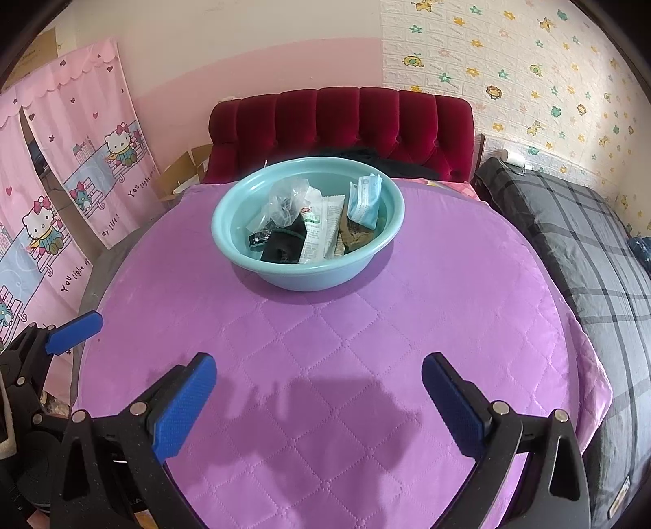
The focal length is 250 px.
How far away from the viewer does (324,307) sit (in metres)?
0.334

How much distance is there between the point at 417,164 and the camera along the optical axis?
36.94 inches

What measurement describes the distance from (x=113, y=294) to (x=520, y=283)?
73.4cm

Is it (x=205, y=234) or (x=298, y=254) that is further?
(x=205, y=234)

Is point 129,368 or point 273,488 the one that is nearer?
point 273,488

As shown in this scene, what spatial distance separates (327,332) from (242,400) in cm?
13.6

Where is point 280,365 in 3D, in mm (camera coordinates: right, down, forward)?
(-50, 101, 289)

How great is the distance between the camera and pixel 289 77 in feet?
2.881

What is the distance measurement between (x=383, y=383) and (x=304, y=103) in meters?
1.096

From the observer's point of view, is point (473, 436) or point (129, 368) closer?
point (473, 436)

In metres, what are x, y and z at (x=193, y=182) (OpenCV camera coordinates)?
(-0.675, -0.527, 1.125)

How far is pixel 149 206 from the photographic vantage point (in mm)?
1231

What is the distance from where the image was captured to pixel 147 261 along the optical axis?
0.416m

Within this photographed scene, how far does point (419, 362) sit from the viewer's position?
0.267 m

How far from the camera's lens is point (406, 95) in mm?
819

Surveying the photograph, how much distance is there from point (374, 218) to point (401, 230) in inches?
3.64

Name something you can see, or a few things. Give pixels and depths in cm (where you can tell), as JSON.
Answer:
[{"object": "teal basin", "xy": [228, 212], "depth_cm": 35.4}, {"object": "white sachet", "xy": [320, 232], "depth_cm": 34.7}, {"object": "red tufted headboard", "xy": [342, 122], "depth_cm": 90.8}, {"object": "purple quilted cloth", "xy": [346, 326], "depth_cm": 31.3}, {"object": "clear plastic bag", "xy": [285, 200]}, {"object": "grey plaid cover", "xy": [578, 236]}]

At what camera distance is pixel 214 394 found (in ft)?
0.881
